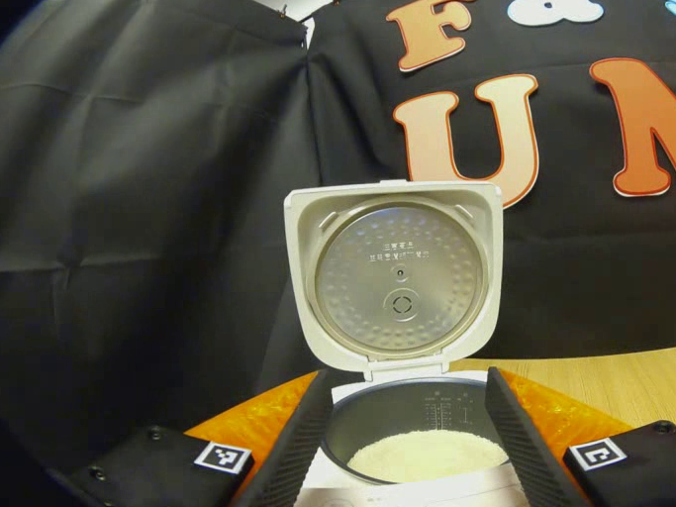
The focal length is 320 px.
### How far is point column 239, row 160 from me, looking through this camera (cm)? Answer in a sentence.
Point column 239, row 160 appears at a camera distance of 79.4 cm.

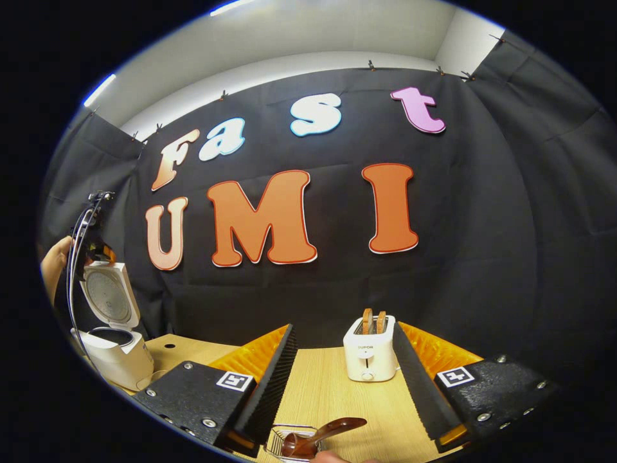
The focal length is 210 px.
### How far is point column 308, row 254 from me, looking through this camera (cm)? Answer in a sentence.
Point column 308, row 254 appears at a camera distance of 60.6 cm.

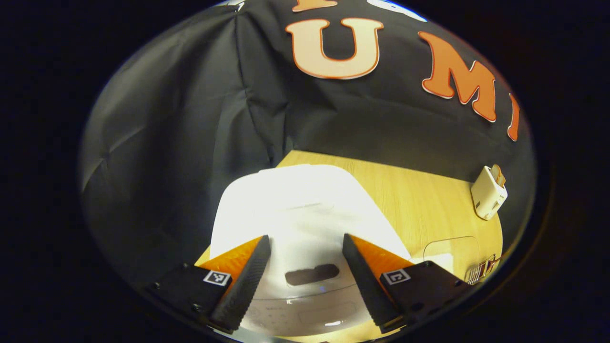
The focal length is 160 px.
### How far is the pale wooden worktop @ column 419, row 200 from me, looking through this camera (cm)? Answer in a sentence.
The pale wooden worktop @ column 419, row 200 appears at a camera distance of 42.6 cm.

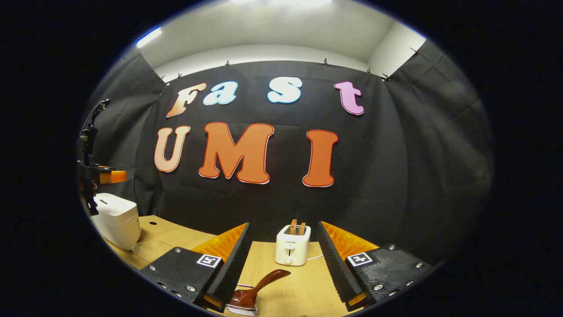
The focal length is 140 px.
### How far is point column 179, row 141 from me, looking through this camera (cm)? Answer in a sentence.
Point column 179, row 141 appears at a camera distance of 66.0 cm.

